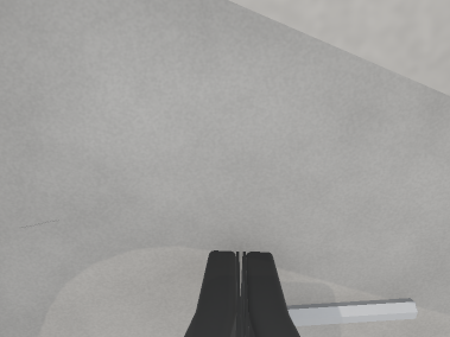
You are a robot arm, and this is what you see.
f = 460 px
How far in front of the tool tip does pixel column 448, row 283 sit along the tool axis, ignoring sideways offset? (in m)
about 0.008 meters

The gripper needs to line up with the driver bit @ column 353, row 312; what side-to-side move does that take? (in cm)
right 3.2 centimeters

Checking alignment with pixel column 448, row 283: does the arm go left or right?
right

